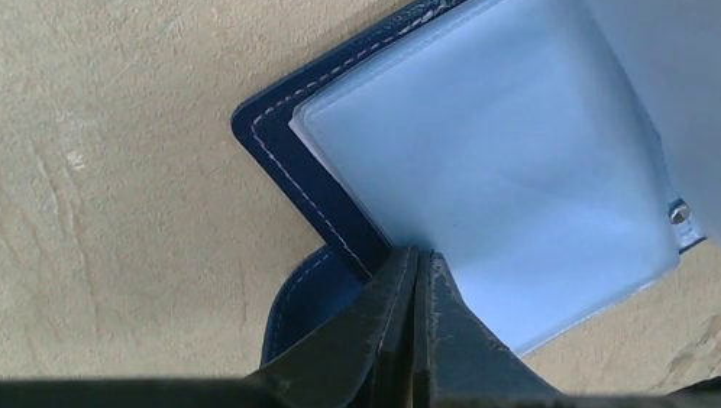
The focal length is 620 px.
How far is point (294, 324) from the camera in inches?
6.23

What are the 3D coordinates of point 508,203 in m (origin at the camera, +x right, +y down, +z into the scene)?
(0.035, 0.000, 0.144)

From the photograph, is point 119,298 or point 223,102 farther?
point 119,298

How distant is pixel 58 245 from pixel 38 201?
1.1 centimetres

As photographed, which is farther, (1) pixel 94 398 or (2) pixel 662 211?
(2) pixel 662 211

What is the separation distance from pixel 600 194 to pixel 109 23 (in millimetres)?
111

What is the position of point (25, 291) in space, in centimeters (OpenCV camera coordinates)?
(-7.2, 1.9, 14.8)

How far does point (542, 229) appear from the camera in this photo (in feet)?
0.485

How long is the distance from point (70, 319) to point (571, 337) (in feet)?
0.436

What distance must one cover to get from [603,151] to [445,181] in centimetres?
3.8

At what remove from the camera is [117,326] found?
157mm

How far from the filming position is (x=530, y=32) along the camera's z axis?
0.406 ft

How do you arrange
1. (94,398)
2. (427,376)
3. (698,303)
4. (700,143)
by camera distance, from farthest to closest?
(698,303) > (700,143) > (427,376) > (94,398)

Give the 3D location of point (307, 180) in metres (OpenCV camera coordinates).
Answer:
(-0.011, -0.005, 0.137)

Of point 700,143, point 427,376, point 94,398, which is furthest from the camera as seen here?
point 700,143

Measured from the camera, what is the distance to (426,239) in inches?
5.79

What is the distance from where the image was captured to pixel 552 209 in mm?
145

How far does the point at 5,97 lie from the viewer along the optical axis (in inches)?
4.89

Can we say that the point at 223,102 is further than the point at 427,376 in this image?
Yes

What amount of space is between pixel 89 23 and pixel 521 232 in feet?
0.331

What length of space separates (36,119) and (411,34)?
0.074 m

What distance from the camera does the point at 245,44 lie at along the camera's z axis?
124mm

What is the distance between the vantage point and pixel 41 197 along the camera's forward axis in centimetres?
13.6
